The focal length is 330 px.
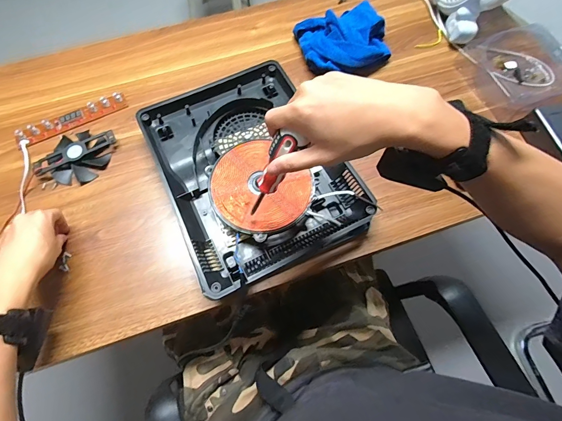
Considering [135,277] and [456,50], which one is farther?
[456,50]

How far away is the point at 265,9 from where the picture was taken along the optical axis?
728 millimetres

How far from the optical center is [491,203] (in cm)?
35.2

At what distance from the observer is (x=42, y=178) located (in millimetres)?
545

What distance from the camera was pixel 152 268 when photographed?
510 millimetres

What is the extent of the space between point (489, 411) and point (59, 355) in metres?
0.513

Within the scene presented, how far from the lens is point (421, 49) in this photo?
2.310 feet

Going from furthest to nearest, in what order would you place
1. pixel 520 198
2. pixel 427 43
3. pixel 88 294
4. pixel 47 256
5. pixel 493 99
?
1. pixel 427 43
2. pixel 493 99
3. pixel 88 294
4. pixel 47 256
5. pixel 520 198

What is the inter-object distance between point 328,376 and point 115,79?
688 millimetres

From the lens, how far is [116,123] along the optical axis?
594mm

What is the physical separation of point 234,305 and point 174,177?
0.990ft

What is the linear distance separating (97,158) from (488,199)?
57.5 cm

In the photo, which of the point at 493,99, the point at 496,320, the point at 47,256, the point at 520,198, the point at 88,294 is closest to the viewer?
the point at 520,198

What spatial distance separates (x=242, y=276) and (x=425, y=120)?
29.4 cm

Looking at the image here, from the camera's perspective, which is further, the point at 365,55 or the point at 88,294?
the point at 365,55

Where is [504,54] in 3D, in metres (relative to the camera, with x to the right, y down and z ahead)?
(0.457, -0.322, 0.696)

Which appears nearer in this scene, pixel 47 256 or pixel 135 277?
pixel 47 256

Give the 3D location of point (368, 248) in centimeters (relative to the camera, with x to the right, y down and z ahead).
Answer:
(13.4, 5.7, 54.2)

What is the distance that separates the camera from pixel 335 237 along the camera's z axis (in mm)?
530

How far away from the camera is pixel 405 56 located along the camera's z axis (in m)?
0.698

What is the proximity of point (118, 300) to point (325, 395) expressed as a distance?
33.9 centimetres

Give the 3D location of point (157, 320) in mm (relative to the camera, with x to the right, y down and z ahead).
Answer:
(-179, 156, 485)

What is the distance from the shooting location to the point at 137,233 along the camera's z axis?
1.735 ft
